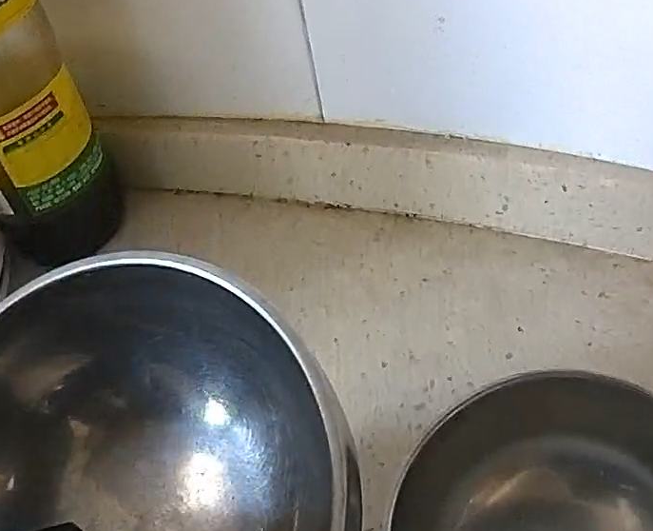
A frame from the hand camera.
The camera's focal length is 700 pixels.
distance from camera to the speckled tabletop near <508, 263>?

roughly 33.0 centimetres

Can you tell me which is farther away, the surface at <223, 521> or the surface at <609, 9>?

the surface at <609, 9>

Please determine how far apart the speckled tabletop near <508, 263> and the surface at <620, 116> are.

roughly 8.8 centimetres

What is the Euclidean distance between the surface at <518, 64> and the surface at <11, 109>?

roughly 22.4 centimetres

